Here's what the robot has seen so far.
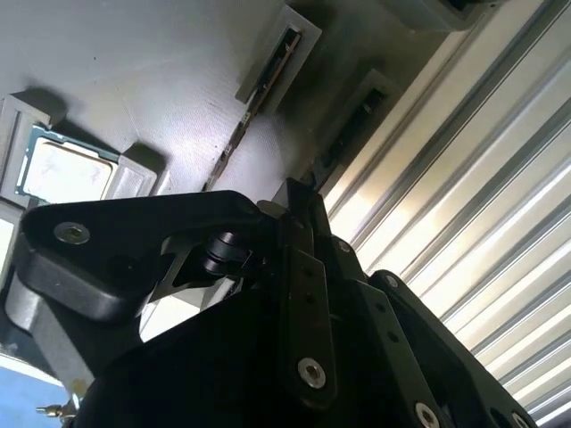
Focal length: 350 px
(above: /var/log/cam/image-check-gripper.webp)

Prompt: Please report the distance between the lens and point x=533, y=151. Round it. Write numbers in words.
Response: Seventeen centimetres

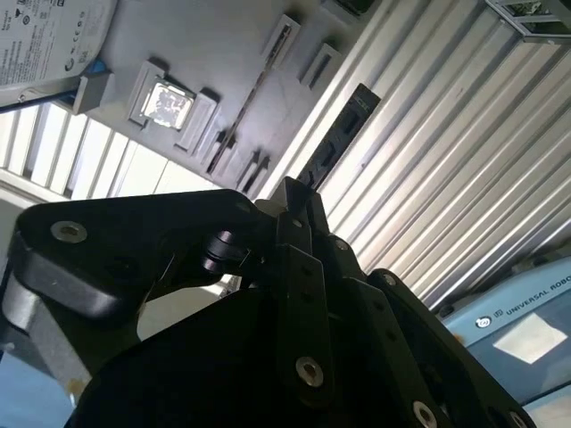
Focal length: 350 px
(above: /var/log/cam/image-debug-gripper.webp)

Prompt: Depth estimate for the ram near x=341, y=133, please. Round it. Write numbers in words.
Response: Fourteen centimetres

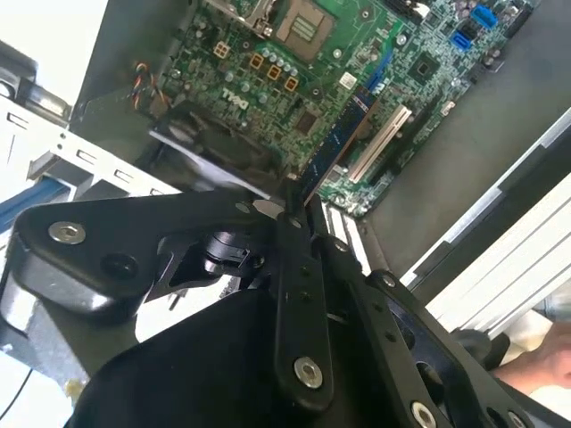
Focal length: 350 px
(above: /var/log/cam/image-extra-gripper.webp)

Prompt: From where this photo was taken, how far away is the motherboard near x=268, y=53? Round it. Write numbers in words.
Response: Thirty-one centimetres

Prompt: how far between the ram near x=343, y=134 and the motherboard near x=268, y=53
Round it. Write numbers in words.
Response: Twenty centimetres

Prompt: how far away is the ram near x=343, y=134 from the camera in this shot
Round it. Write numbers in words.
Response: Fourteen centimetres

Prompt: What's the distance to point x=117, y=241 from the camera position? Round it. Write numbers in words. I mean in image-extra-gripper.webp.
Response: Eight centimetres

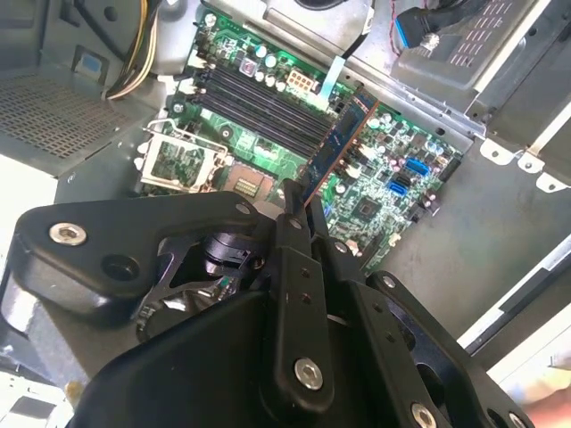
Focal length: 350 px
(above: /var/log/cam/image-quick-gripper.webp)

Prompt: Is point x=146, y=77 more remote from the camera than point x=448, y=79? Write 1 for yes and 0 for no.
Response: 1

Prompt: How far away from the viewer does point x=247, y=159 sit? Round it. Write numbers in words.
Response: Thirty-one centimetres

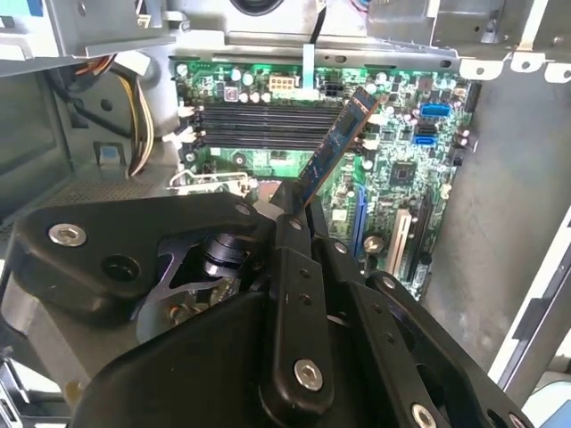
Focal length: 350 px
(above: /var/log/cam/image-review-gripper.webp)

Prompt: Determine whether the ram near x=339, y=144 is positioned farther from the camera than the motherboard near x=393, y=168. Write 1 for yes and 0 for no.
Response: 0

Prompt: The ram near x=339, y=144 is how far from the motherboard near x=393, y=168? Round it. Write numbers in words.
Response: Eighteen centimetres

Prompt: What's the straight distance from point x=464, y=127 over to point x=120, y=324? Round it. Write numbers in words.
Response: Thirty centimetres

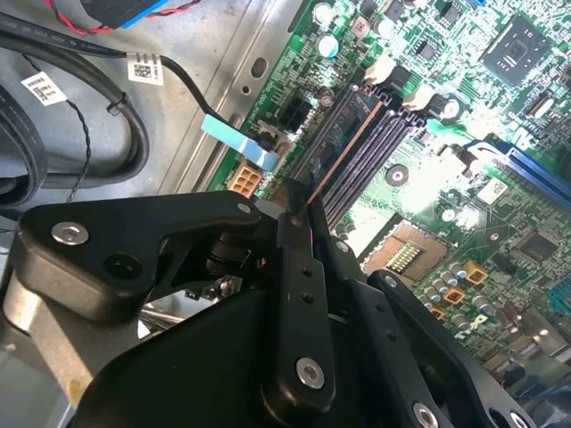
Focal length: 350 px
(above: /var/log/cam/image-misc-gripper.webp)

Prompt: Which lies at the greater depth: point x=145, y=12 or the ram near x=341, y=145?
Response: The ram near x=341, y=145

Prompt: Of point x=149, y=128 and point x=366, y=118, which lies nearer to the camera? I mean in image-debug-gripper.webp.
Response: Point x=366, y=118

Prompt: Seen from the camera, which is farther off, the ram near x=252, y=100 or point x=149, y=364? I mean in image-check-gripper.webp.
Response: The ram near x=252, y=100

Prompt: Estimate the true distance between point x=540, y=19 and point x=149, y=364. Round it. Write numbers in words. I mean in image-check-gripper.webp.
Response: Eighteen centimetres

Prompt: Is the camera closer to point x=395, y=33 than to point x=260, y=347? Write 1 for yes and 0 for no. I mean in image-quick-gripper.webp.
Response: 0

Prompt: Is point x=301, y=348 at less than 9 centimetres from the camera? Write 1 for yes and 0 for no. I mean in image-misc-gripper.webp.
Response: 1

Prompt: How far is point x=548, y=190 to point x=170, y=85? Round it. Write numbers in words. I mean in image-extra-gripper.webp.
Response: Thirty-one centimetres

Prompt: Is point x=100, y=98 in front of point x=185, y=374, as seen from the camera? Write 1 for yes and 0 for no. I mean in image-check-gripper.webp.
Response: 0

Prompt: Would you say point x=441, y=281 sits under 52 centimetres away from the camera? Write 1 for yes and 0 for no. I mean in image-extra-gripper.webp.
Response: 1

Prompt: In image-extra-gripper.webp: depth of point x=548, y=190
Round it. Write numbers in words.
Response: Twenty-one centimetres

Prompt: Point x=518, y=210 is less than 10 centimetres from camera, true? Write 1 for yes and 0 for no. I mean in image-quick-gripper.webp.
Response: 0

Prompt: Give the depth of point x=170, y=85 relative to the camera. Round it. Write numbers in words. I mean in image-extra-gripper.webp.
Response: Thirty-three centimetres

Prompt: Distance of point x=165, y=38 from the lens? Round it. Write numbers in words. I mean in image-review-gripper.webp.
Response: Twenty-four centimetres

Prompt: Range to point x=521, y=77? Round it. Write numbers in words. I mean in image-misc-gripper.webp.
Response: Sixteen centimetres

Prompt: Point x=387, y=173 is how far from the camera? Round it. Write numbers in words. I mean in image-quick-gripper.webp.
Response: Thirty-two centimetres

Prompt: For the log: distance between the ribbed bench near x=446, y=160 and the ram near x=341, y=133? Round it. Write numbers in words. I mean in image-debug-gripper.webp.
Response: Twenty-three centimetres

